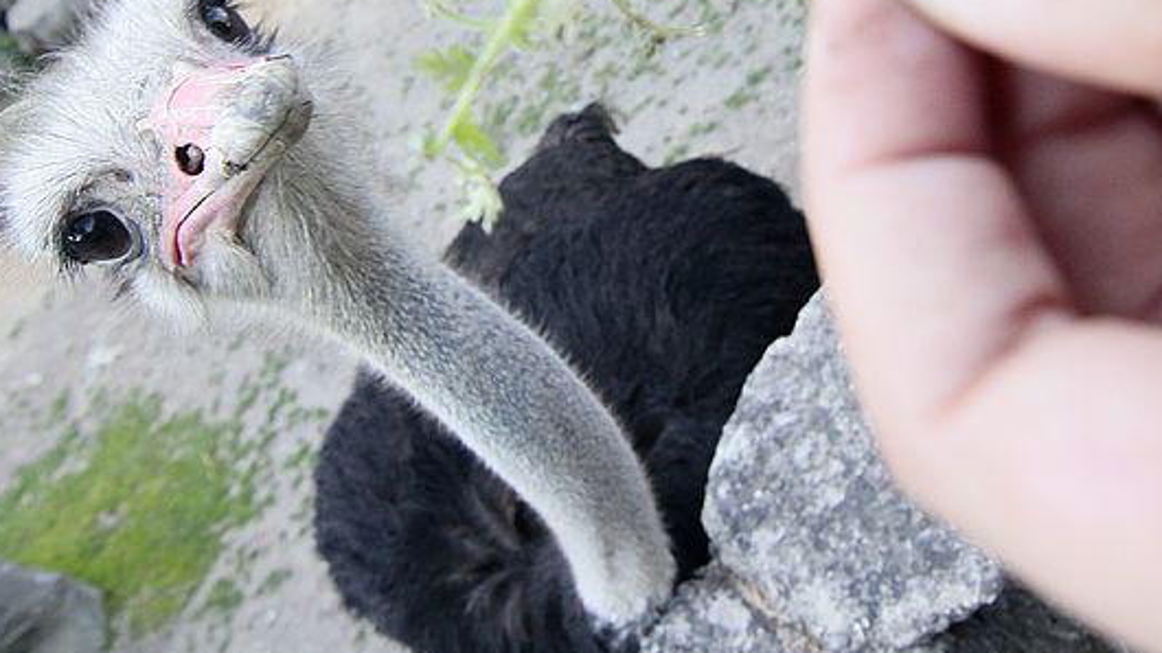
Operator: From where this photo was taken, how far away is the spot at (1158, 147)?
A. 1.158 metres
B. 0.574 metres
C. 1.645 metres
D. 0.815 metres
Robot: D
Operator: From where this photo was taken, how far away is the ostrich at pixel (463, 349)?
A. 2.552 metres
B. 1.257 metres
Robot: B
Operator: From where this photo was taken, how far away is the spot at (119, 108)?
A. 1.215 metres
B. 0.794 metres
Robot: A
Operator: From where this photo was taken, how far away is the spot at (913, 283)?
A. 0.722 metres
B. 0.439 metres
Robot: A
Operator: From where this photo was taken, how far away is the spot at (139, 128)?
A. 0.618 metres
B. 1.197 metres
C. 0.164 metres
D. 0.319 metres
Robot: B
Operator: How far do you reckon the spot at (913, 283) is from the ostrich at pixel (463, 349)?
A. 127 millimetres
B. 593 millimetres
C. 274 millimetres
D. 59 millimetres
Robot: B
